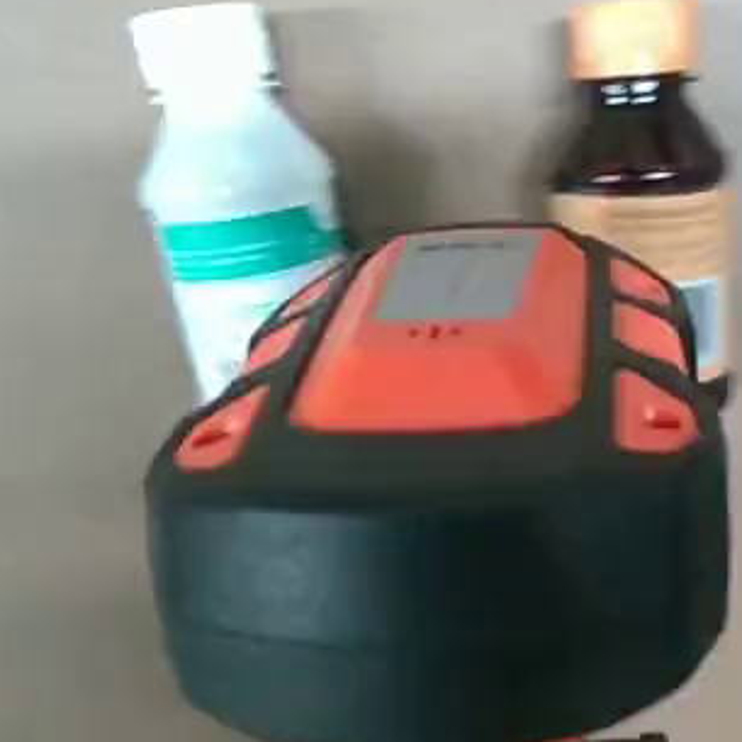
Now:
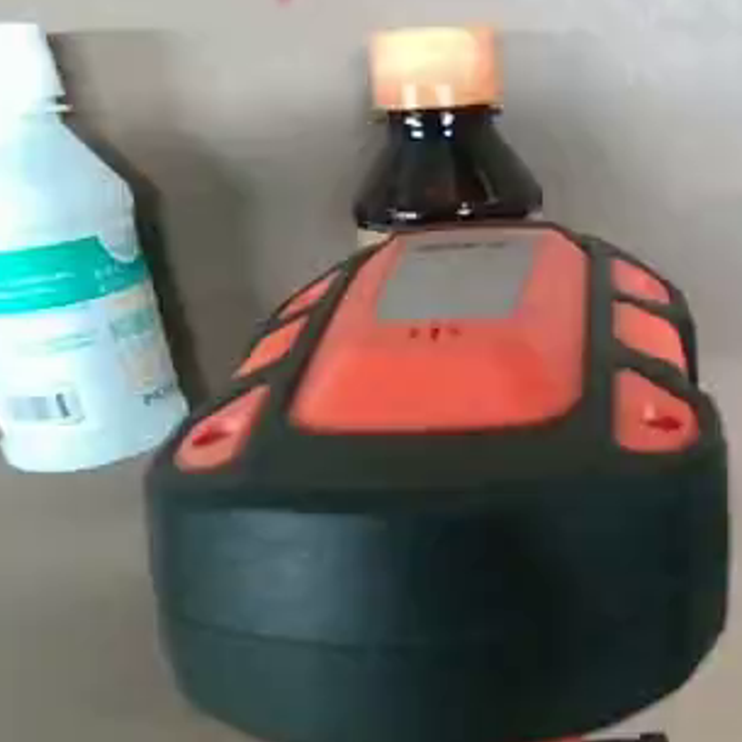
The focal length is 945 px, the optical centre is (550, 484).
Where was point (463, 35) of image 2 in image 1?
[663, 4]
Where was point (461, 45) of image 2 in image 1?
[661, 13]
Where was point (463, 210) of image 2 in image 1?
[656, 174]
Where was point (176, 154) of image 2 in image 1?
[364, 129]
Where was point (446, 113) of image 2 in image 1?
[643, 80]
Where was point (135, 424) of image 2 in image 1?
hidden
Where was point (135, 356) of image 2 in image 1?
hidden
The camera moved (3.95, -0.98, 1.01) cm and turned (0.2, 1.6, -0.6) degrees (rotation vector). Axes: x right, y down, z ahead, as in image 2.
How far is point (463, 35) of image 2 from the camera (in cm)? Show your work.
In image 1: (663, 4)
Lens distortion: small
Corrected for the turn = (663, 4) rotated by (-0.2, -1.6, 0.6) degrees = (641, 11)
Shift in x = 641 − 463 = 178 px
Pixels from centre = 641 − 550 = 91 px
Depth = (focal length × move right − pixels from centre × move ahead) ÷ shift = (945 × 3.95 − 91 × 1.01) ÷ 178 = (3732.75 − 91.91) ÷ 178 = 3640.84 ÷ 178 = 20.5 cm
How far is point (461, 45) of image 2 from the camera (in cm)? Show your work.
In image 1: (661, 13)
Lens distortion: small
Corrected for the turn = (661, 13) rotated by (-0.2, -1.6, 0.6) degrees = (639, 20)
Shift in x = 639 − 461 = 178 px
Pixels from centre = 639 − 550 = 89 px
Depth = (focal length × move right − pixels from centre × move ahead) ÷ shift = (945 × 3.95 − 89 × 1.01) ÷ 178 = (3732.75 − 89.89) ÷ 178 = 3642.86 ÷ 178 = 20.5 cm
